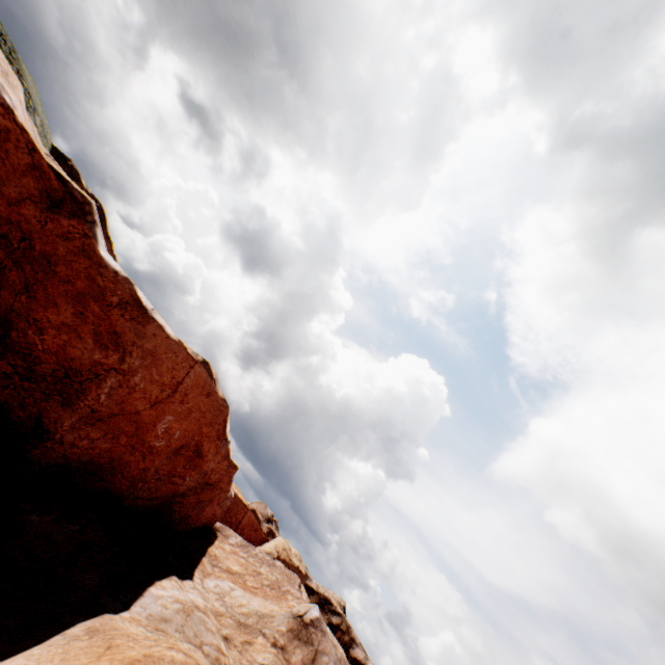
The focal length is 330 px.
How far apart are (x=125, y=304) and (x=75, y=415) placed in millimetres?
5522

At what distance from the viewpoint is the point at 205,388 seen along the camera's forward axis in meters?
18.6

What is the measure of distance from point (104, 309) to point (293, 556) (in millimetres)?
44863

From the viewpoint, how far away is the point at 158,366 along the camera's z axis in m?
15.7

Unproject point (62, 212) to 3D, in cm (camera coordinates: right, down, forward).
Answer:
(-1035, -461, 1277)

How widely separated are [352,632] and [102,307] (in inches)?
2120

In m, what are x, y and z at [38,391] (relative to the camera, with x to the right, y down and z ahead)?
(-12.39, 2.48, 14.03)

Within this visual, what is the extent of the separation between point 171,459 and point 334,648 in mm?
15076

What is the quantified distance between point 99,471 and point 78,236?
12221mm

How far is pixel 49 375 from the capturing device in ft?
45.4

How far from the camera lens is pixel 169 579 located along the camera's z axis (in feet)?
55.3

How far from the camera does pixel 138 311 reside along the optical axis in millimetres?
14023

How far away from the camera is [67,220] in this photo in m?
12.8

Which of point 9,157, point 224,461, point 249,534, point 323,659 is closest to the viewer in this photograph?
point 9,157

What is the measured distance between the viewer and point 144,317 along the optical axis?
1421 centimetres

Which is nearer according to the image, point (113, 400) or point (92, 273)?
point (92, 273)

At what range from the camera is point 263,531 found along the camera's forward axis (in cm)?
4306

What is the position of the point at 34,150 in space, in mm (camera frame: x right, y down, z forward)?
(-10506, -6436, 11734)

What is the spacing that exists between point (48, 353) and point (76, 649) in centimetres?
996

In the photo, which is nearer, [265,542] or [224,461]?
[224,461]

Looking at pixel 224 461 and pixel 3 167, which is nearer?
pixel 3 167

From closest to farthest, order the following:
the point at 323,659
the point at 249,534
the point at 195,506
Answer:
the point at 323,659 → the point at 195,506 → the point at 249,534

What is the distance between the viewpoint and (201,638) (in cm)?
1390
